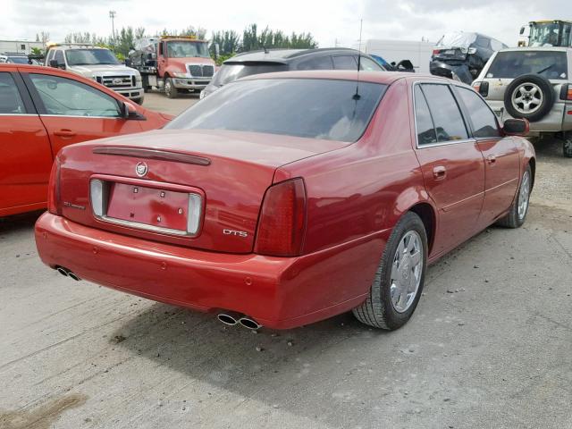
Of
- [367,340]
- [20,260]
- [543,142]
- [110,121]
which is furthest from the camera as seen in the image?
[543,142]

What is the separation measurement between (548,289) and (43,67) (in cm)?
502

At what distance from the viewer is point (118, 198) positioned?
310 cm

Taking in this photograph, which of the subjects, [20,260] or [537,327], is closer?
[537,327]

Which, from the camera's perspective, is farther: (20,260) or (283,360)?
(20,260)

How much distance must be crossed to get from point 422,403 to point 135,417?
4.30 feet

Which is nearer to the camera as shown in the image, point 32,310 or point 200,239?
point 200,239

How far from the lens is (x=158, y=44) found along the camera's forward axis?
2658 centimetres

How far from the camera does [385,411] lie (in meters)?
2.75

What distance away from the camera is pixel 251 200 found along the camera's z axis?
2.74 metres

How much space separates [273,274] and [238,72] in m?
7.54

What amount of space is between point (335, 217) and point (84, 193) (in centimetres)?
137

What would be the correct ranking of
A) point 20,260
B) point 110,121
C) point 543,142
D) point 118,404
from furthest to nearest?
point 543,142 → point 110,121 → point 20,260 → point 118,404

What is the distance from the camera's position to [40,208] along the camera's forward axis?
18.9 ft

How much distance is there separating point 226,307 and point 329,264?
0.52 m

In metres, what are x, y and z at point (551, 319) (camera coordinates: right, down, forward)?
(1.69, 0.67, 3.84)

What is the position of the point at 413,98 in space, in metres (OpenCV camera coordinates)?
(0.82, -0.75, 3.90)

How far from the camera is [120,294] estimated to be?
414 cm

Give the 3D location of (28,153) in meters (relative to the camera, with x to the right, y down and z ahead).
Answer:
(-2.37, -0.56, 5.55)

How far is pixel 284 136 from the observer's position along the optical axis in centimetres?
337

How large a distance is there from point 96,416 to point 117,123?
168 inches

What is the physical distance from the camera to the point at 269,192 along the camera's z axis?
2.72 metres

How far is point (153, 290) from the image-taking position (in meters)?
2.94
